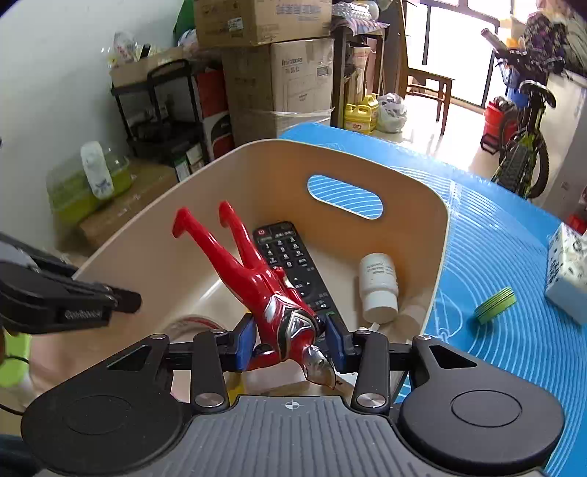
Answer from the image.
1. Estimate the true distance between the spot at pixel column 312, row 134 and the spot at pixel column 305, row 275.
About 14.6in apart.
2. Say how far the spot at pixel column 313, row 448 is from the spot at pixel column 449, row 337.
Straight line: 9.8in.
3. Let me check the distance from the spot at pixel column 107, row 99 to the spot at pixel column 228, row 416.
Looks like 49.4in.
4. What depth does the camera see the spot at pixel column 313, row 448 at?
Somewhere near 1.7in.
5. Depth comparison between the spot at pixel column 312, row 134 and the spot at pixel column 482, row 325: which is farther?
That would be the spot at pixel column 312, row 134.
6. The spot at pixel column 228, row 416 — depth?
2.1in or so.
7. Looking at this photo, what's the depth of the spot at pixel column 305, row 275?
About 10.3in.
